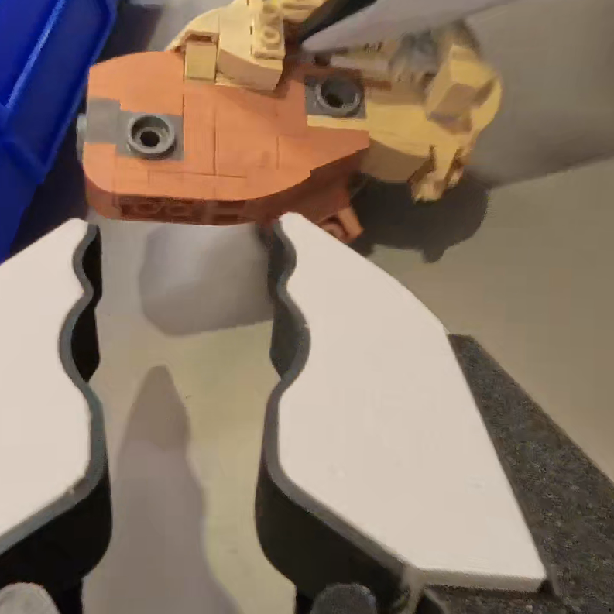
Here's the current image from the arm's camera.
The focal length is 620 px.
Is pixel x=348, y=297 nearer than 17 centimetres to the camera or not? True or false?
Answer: true
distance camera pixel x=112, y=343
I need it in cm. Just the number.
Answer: 18.9
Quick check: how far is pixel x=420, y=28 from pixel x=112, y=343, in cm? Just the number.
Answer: 12.3
